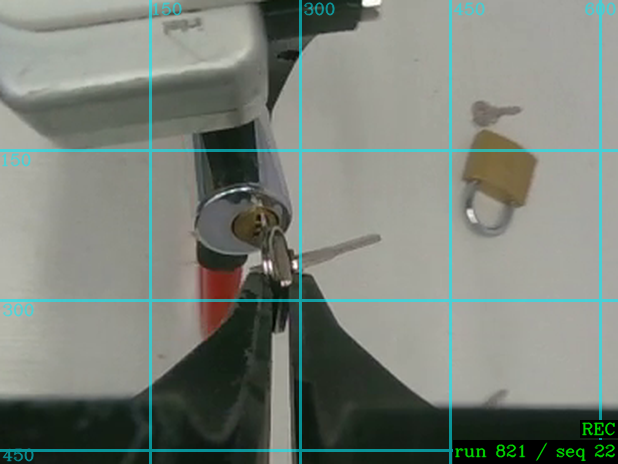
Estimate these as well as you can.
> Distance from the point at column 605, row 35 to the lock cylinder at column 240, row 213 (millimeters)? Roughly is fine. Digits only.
491
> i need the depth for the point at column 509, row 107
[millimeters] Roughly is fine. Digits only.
490
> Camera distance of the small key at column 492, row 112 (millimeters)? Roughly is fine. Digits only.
483
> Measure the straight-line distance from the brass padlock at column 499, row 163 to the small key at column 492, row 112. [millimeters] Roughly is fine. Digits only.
49
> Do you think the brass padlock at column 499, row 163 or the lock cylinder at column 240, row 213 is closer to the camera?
lock cylinder
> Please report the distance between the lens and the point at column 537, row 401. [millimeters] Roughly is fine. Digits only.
446
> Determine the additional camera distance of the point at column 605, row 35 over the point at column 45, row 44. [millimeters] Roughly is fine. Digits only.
453
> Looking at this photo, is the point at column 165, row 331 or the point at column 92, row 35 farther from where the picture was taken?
point at column 165, row 331
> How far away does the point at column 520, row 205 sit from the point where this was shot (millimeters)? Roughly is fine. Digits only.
461
